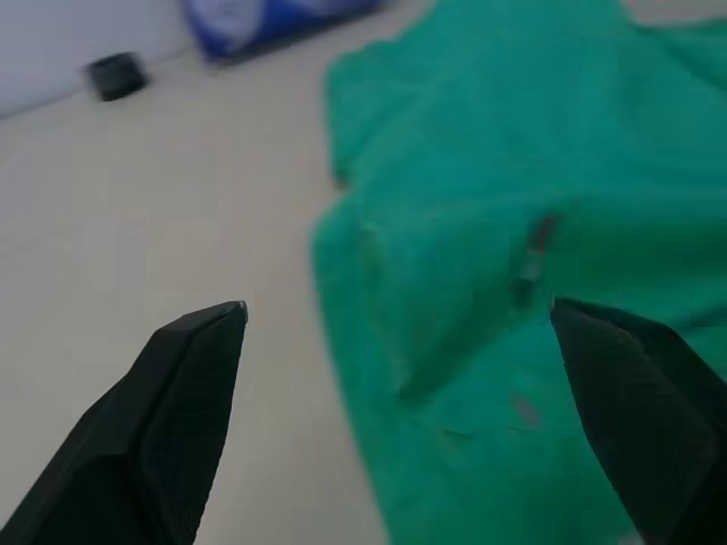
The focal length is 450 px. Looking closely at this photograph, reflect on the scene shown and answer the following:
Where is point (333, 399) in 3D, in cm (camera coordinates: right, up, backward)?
(-1.0, -4.1, -15.0)

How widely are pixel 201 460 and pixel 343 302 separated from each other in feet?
0.355

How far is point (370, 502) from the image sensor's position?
12.2 cm

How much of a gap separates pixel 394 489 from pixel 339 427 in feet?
0.087

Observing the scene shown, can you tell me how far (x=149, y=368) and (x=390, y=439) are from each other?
8.8 centimetres

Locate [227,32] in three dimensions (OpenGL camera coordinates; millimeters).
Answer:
(-148, 267, -487)

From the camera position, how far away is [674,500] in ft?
0.212

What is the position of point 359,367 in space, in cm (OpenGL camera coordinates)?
(-0.1, -3.2, -15.8)

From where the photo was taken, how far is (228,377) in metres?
0.091

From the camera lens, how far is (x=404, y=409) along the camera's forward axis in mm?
144

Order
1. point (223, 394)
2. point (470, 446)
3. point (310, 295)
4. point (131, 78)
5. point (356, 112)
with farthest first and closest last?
point (131, 78) > point (356, 112) > point (310, 295) > point (470, 446) > point (223, 394)

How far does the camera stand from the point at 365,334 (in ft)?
0.545

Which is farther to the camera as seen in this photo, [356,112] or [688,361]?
[356,112]

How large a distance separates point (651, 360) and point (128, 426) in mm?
77

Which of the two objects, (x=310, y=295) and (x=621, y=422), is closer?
(x=621, y=422)

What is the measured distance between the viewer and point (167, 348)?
73 mm

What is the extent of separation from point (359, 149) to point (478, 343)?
149 mm

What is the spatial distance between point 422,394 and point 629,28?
0.891 ft

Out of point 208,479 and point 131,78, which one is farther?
point 131,78

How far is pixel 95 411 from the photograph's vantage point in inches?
2.48

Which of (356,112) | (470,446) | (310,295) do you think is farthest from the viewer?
(356,112)

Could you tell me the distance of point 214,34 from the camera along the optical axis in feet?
1.600

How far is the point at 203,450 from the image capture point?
0.076 meters
